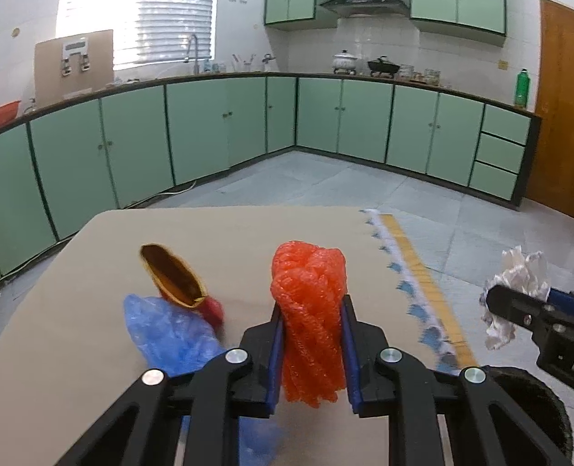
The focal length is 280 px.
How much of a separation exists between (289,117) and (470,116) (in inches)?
62.19

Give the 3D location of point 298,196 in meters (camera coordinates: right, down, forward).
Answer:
(0.069, -0.230, 1.736)

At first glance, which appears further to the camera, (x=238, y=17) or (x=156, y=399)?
(x=238, y=17)

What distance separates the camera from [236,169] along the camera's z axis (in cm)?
218.0

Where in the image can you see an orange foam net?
(309, 322)

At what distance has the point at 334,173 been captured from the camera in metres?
2.12

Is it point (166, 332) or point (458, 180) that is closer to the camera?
point (166, 332)

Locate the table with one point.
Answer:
(63, 353)

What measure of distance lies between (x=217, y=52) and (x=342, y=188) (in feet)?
5.54

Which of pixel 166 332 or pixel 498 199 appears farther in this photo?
pixel 498 199

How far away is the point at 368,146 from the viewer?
7.155 feet

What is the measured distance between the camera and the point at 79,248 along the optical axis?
14.32 inches

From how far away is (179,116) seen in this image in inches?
61.33

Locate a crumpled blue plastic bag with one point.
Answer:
(167,330)

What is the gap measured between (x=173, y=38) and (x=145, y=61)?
0.31m

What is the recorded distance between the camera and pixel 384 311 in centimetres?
26.3

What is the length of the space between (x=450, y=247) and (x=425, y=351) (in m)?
1.24

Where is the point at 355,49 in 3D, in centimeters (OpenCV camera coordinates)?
(64.2, -185.0, 228.2)

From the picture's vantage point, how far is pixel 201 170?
73.46 inches

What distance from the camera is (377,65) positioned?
1956 mm
